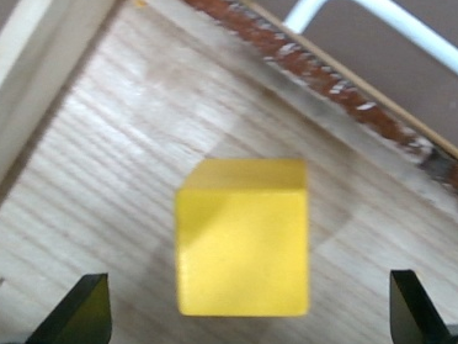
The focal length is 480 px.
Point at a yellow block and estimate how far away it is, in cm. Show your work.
Pixel: (241, 210)
Endpoints: (177, 238), (307, 236)
Span in pixels = √((307 - 177)² + (238 - 236)²) = 130 px
Real span ≈ 4.6 cm
Distance from the camera = focal length × real span / span in pixels = 480 × 4.6 / 130 = 17.0 cm
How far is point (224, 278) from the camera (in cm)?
17.1
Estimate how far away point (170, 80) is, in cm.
21.6
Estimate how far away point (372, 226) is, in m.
0.22
